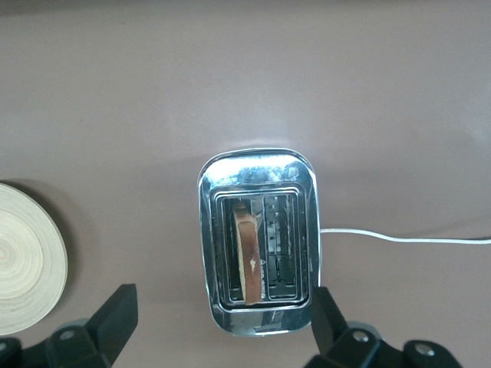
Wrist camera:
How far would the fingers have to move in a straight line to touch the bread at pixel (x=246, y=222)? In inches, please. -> 7
